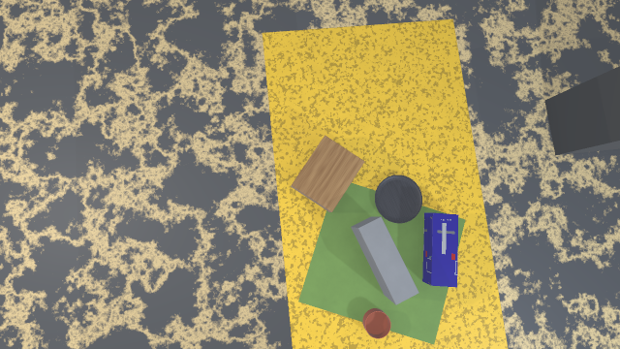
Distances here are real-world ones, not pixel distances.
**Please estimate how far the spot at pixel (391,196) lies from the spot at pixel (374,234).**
16.6 cm

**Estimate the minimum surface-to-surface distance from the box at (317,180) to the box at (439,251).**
22.6 cm

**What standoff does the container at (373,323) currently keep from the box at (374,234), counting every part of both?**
3.9 cm

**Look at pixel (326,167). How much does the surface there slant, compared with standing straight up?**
90 deg

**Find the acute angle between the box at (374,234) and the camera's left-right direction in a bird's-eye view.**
64 deg

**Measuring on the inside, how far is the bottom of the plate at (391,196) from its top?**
0.8 cm

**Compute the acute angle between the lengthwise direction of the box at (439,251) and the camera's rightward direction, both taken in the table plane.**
86 deg

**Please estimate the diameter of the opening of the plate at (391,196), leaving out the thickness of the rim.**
13.3 cm

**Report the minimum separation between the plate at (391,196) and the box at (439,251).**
1.7 cm

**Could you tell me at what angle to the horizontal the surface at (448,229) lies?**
0 deg

